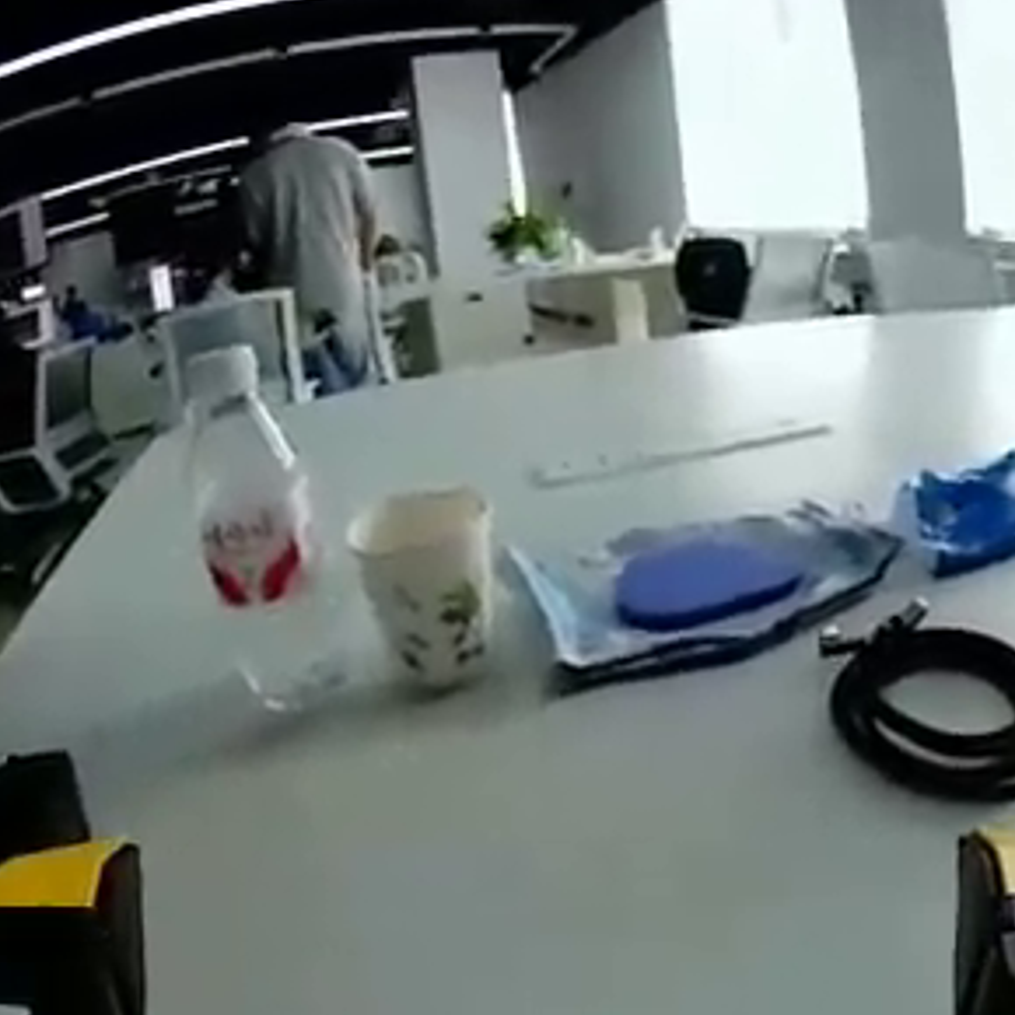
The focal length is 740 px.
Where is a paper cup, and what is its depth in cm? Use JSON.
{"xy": [435, 600], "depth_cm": 33.5}
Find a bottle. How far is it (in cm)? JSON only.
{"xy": [250, 498], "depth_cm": 31.2}
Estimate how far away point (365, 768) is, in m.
0.308
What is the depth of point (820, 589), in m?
0.390
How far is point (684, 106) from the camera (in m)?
4.048
